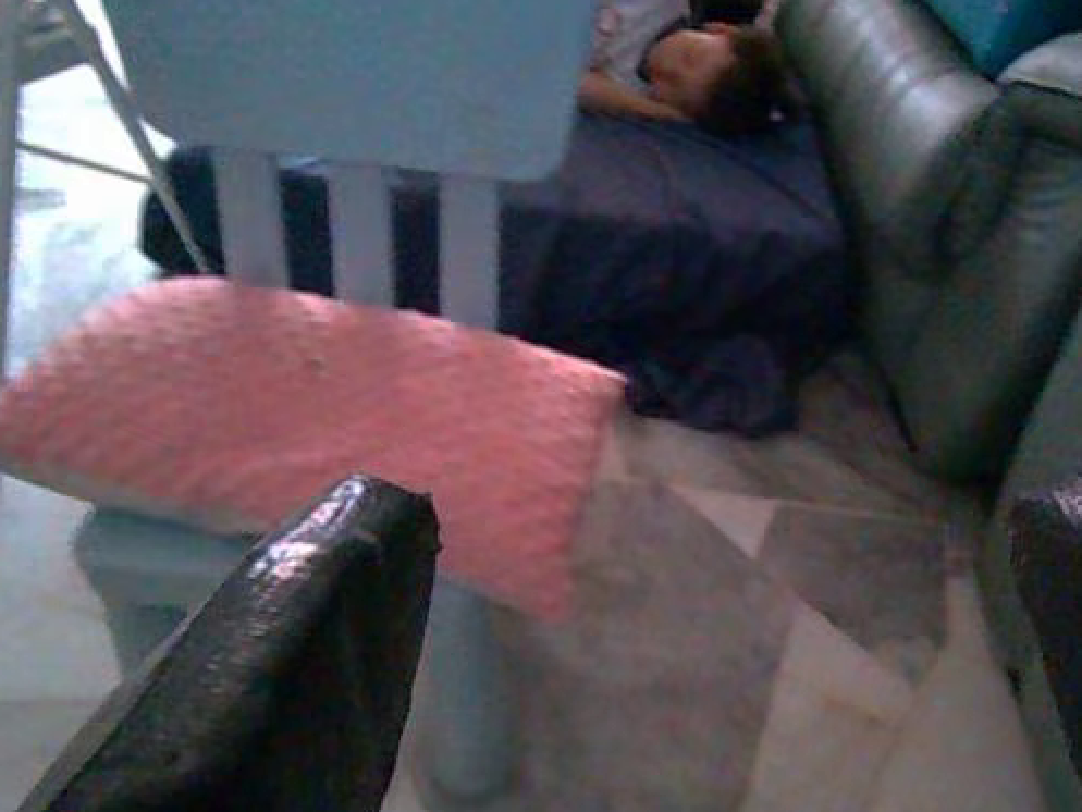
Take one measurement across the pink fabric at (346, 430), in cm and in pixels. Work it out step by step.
Actual size: about 38.7 cm
Endpoints: (49, 354), (584, 491)
Size in pixels = sqrt((584 - 49)^2 + (491 - 354)^2) = 552 px
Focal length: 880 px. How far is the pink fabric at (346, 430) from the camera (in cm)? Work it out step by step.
Depth = focal length * actual size / size in pixels = 880 * 38.7 / 552 = 61.7 cm
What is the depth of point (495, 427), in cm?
62.5
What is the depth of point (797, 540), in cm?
107.4
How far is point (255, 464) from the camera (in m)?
0.574
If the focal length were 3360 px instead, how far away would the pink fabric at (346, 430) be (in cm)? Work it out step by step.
Depth = focal length * actual size / size in pixels = 3360 * 38.7 / 552 = 235.6 cm
